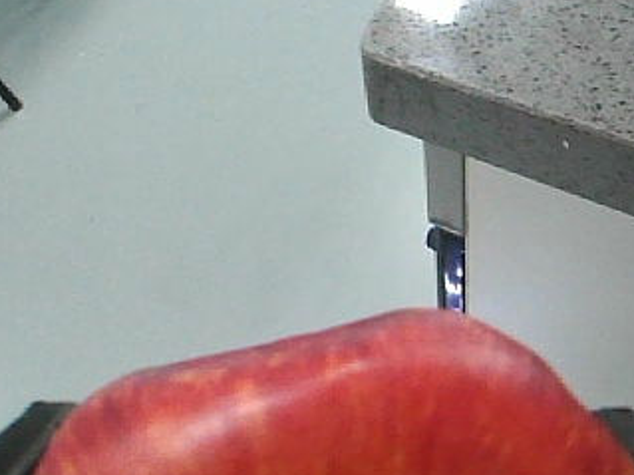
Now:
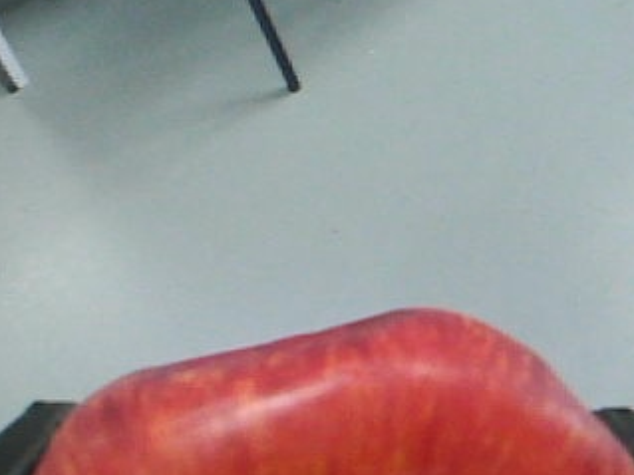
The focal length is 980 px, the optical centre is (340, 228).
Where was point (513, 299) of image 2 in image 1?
[271, 229]
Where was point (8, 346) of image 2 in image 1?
out of view
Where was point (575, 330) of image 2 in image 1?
[331, 239]
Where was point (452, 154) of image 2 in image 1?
[182, 123]
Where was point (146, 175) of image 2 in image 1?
out of view
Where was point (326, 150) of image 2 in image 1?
[64, 153]
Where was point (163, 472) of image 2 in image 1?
moved
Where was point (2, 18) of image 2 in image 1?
out of view
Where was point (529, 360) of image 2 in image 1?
on the gripper
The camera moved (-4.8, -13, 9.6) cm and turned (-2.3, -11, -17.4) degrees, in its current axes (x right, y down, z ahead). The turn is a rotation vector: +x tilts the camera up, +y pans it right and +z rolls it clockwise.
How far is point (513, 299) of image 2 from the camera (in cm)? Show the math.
Same point in image 1: (271, 229)
Lens distortion: small
Without the rotation = (271, 229) rotated by (2.3, 11, 17.4) degrees = (466, 198)
Shift in y = 198 - 299 = -101 px
Pixels from centre = 198 - 228 = -30 px
Depth = (focal length * move down - pixels from centre * move ahead) / shift = (980 * (-13) - (-30) * 9.6) / (-101) = (-12740 - (-288)) / (-101) = -12452 / (-101) = 123.3 cm
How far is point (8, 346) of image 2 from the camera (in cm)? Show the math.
Same point in image 1: out of view, so can't triangulate
Depth by eye: about 129.0 cm
